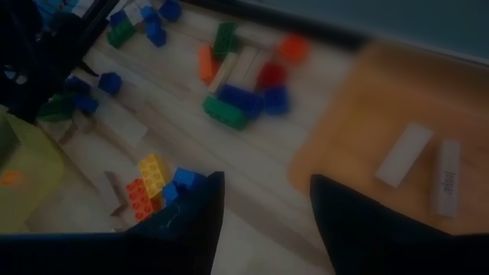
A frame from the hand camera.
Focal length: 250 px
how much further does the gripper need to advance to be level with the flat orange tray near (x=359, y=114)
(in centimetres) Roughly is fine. Close to 21 cm.
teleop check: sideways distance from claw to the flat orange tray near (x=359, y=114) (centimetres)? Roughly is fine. 13 cm right, approximately.
